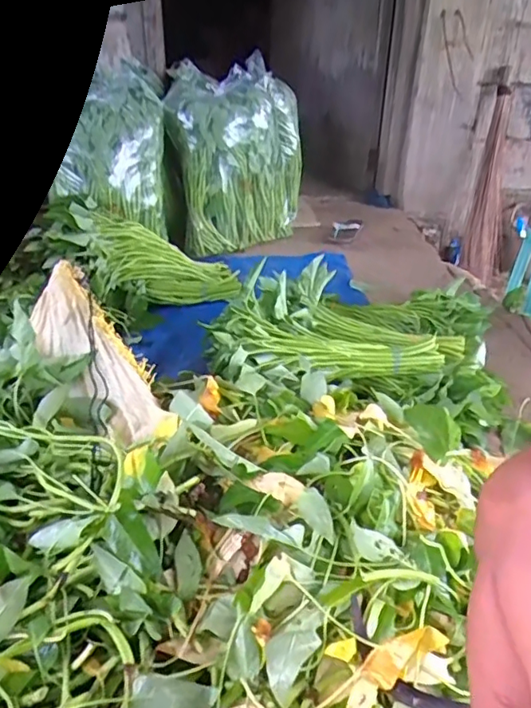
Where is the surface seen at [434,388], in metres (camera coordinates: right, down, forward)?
(0.357, 0.073, 1.197)

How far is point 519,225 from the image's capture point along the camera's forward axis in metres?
2.45

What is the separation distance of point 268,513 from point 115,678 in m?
0.27

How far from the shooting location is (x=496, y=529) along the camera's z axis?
483 mm

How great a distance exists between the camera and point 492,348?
1.42 metres

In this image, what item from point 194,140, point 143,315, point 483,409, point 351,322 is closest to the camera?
point 483,409

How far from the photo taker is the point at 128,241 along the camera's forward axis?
1.60 meters

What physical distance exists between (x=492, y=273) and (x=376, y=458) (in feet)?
5.84

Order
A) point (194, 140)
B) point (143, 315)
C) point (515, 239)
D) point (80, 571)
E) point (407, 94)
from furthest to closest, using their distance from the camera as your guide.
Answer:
1. point (515, 239)
2. point (407, 94)
3. point (194, 140)
4. point (143, 315)
5. point (80, 571)

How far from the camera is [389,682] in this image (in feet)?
2.10

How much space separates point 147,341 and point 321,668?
0.97 m

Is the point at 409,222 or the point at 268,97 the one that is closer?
the point at 268,97

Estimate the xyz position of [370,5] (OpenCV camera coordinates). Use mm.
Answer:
(322, -1072, 1745)

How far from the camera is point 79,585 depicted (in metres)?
0.72

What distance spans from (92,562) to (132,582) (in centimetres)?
7.3

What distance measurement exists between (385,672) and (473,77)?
179.7 cm

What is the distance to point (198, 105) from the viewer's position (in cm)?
166.8

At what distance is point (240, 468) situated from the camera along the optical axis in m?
0.83

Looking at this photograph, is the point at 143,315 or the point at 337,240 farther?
the point at 337,240

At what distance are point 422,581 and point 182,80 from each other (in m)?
1.69

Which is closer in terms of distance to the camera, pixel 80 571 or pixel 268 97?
pixel 80 571

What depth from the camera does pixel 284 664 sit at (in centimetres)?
63.3

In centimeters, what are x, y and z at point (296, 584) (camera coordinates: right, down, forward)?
(3.9, 28.8, 70.9)
